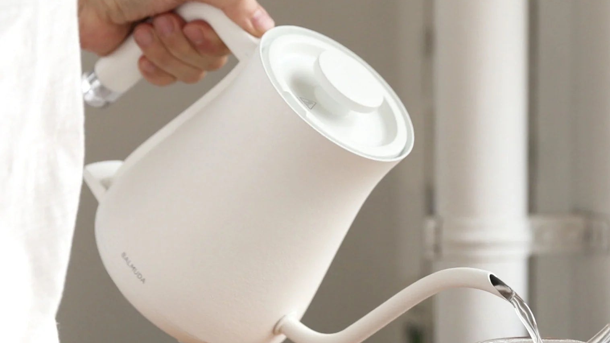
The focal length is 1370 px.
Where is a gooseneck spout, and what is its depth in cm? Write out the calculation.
Pixel: (391, 309)
Opposite edges: (293, 341), (492, 274)
Apparent size = √((492 − 293)² + (341 − 274)²) = 210 px
Real size ≈ 11.5 cm
Distance from the camera = focal length × real size ÷ apparent size = 1370 × 11.5 ÷ 210 = 75.0 cm
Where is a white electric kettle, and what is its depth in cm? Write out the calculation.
Pixel: (252, 193)
Opposite edges: (152, 321), (355, 57)
Apparent size = √((355 − 152)² + (321 − 57)²) = 333 px
Real size ≈ 18.0 cm
Distance from the camera = focal length × real size ÷ apparent size = 1370 × 18.0 ÷ 333 = 74.1 cm
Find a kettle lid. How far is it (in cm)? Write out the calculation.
Pixel: (337, 93)
Opposite edges: (264, 35), (409, 151)
Apparent size = √((409 − 264)² + (151 − 35)²) = 186 px
Real size ≈ 10.2 cm
Distance from the camera = focal length × real size ÷ apparent size = 1370 × 10.2 ÷ 186 = 75.1 cm
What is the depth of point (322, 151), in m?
0.71
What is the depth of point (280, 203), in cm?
72.4
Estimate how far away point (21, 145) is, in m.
0.52
